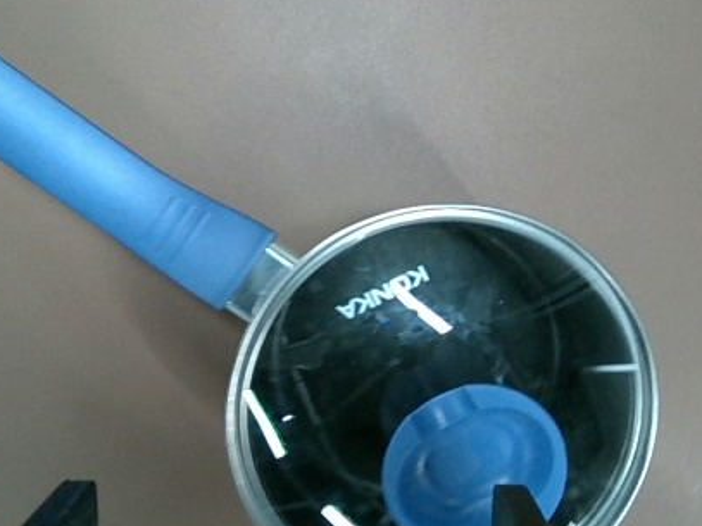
At which pixel can you see the blue knob, and how far away, in metres? Answer: (475, 475), 0.22 meters
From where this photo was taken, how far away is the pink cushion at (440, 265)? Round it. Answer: I can't tell, because I don't see any pink cushion.
How far does the camera sit from the surface at (209, 311)? Round it. Answer: 0.34 meters
If I'm looking through this camera, how far away is the saucepan at (445, 407)? Round it. Answer: 0.22 meters
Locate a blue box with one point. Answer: This photo doesn't show any blue box.
